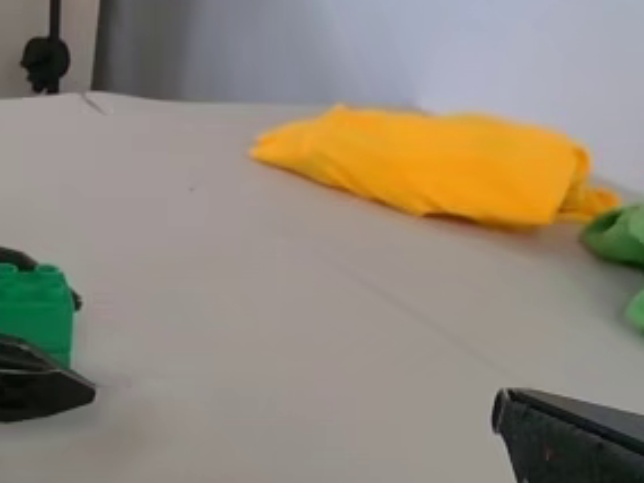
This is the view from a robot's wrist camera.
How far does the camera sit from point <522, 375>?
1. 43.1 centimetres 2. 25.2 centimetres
1.
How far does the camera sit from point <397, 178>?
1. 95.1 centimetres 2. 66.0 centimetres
2.
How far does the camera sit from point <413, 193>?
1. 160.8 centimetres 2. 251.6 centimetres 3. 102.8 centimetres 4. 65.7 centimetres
4.
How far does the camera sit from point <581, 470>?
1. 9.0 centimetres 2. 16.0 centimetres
1.
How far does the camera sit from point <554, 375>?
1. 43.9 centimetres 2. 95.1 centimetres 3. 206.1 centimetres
1.
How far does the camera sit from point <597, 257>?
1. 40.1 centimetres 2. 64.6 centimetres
2.
